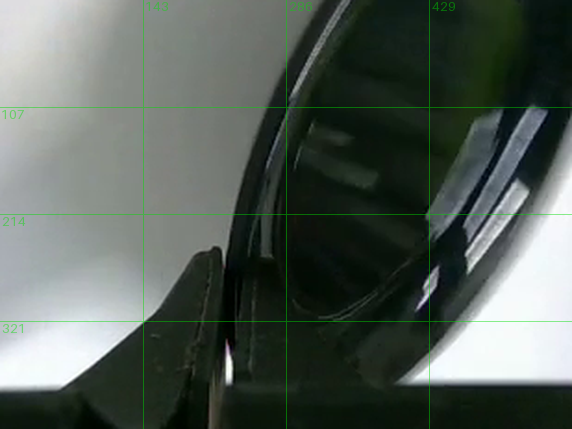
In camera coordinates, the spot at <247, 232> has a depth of 0.141 m.
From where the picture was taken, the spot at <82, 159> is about 0.185 m away.
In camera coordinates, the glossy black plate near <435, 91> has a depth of 0.187 m.
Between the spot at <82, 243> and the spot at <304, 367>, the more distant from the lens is the spot at <82, 243>.
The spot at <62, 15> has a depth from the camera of 0.163 m.
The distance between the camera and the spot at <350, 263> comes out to 0.186 m.
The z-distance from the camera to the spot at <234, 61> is 0.185 m.
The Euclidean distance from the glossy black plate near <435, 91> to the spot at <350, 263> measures 0.049 m.
